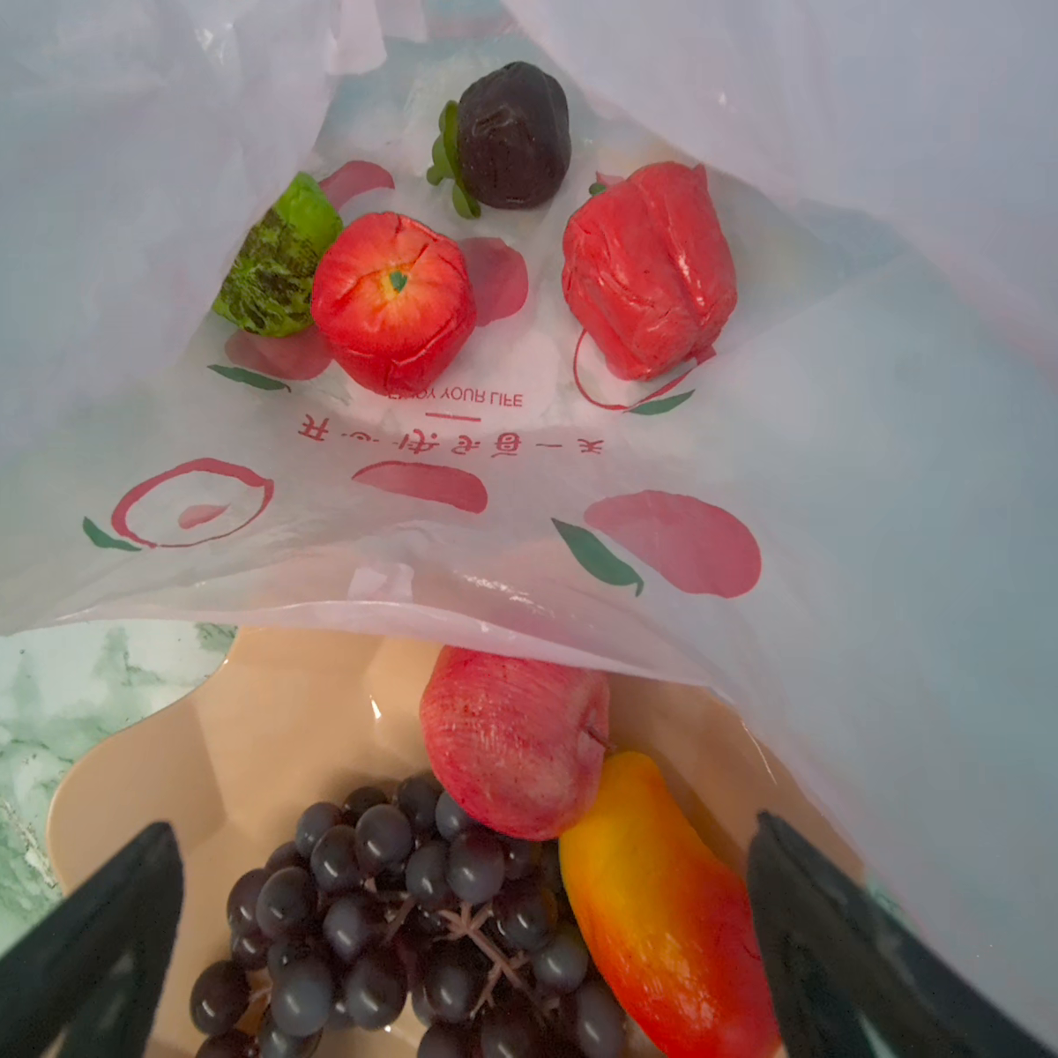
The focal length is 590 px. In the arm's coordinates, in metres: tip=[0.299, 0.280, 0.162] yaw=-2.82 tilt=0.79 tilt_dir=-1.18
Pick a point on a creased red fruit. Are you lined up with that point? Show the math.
Creased red fruit: pixel (511, 718)
Going straight down, the gripper lands at: (471, 799)
Offset right in the image ≈ 0.012 m
Offset up in the image ≈ 0.019 m
Image right, in the arm's axes = (cos(yaw), sin(yaw)) = (cos(-2.82), sin(-2.82)) = (-0.949, -0.316)
Image up, in the arm's axes = (-sin(yaw), cos(yaw)) = (0.316, -0.949)
Move = offset right × image right + offset up × image up = 0.012 × (-0.949, -0.316) + 0.019 × (0.316, -0.949) = (-0.005, -0.022) m
Goal = tip + move = (0.299, 0.280) + (-0.005, -0.022) = (0.294, 0.258) m
Length of the move = √((-0.005)² + (-0.022)²) = 0.023 m
Lined up (within 0.02 m)? 0.023 ≥ 0.02, so no
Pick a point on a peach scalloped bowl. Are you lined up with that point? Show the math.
Peach scalloped bowl: pixel (300, 725)
Going straight down, the gripper lands at: (471, 799)
Offset right in the image ≈ -0.067 m
Offset up in the image ≈ 0.018 m
Image right, in the arm's axes = (cos(yaw), sin(yaw)) = (cos(-2.82), sin(-2.82)) = (-0.949, -0.316)
Image up, in the arm's axes = (-sin(yaw), cos(yaw)) = (0.316, -0.949)
Move = offset right × image right + offset up × image up = -0.067 × (-0.949, -0.316) + 0.018 × (0.316, -0.949) = (0.069, 0.004) m
Goal = tip + move = (0.299, 0.280) + (0.069, 0.004) = (0.368, 0.284) m
Length of the move = √(0.069² + 0.004²) = 0.069 m
Lined up (within 0.02 m)? 0.069 ≥ 0.02, so no
